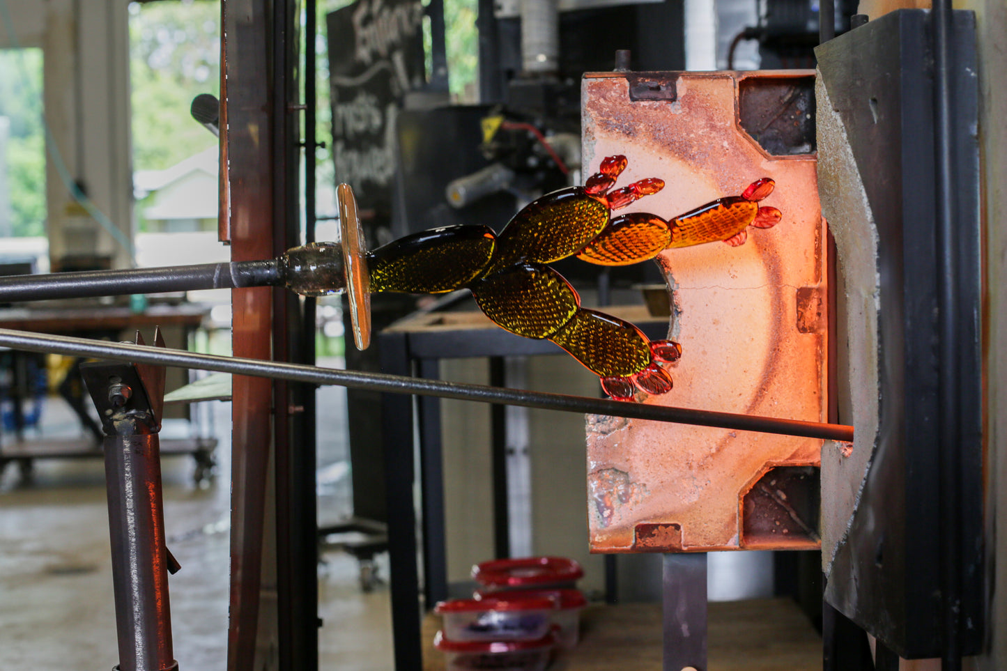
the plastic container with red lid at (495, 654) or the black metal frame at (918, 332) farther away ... plastic container with red lid
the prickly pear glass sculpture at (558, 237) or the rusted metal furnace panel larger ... rusted metal furnace panel
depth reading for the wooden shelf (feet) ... 6.8
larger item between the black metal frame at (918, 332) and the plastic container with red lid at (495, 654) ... black metal frame
